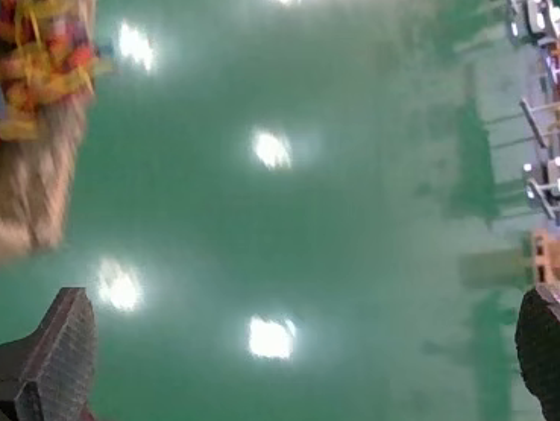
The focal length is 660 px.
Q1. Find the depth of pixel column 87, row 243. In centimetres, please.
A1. Approximately 177.5cm

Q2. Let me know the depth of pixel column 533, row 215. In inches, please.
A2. Approximately 237.4in

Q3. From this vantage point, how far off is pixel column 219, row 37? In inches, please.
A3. Approximately 96.4in

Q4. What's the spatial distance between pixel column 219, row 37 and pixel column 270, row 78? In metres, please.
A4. Approximately 0.336m

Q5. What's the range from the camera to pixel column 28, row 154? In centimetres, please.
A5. Approximately 35.1cm

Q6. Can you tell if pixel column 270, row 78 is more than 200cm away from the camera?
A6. Yes

